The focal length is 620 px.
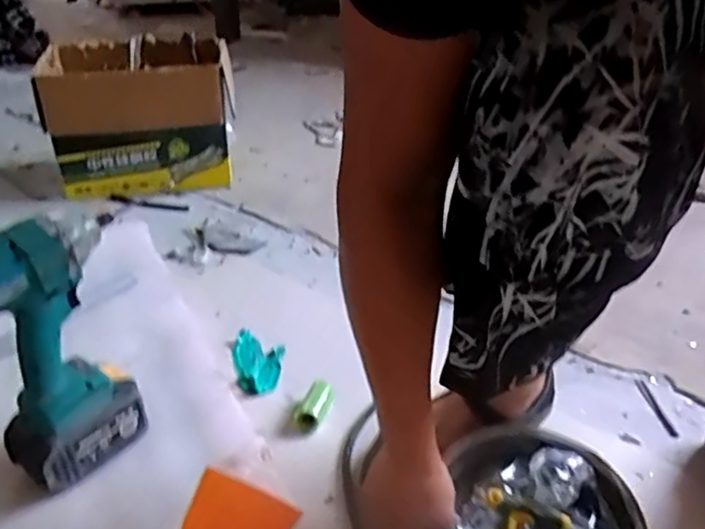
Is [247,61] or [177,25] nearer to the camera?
[247,61]

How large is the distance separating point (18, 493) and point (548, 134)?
24.33 inches

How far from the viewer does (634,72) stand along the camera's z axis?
0.912 ft

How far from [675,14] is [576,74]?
0.056 meters

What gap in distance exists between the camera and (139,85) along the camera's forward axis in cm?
115.0

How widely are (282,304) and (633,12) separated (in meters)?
0.741

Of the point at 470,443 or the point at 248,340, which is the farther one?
the point at 248,340

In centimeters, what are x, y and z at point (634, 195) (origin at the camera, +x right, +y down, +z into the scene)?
(13.9, -3.4, 30.6)

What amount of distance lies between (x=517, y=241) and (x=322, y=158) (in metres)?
1.132

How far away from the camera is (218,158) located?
1229 mm

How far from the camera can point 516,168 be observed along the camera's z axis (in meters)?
0.294

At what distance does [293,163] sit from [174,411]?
79.7cm

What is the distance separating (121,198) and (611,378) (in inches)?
37.76

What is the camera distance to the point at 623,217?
1.046 feet

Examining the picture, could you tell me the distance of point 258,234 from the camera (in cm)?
109.8

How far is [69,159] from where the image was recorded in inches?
46.24

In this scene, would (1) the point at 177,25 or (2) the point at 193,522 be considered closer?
(2) the point at 193,522

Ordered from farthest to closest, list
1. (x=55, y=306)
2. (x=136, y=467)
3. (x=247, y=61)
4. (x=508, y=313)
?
(x=247, y=61), (x=136, y=467), (x=55, y=306), (x=508, y=313)

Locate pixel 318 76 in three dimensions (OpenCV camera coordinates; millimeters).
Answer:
(-109, -609, 2011)

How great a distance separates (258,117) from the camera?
1856mm

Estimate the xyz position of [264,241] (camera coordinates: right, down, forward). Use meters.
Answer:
(-0.153, -0.041, 1.076)

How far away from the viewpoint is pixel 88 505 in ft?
2.003

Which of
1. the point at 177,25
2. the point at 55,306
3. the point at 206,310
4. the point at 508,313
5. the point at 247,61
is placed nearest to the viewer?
the point at 508,313
